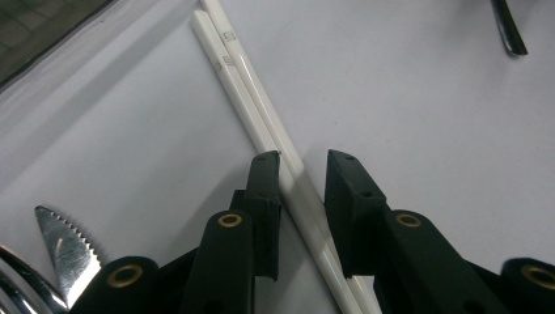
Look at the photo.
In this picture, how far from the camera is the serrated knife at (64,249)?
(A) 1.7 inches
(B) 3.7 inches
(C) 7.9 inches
B
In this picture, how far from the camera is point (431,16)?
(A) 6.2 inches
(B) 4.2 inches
A
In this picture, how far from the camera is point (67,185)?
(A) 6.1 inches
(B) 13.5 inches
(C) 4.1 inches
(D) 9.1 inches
C
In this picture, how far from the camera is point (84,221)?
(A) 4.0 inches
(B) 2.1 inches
A
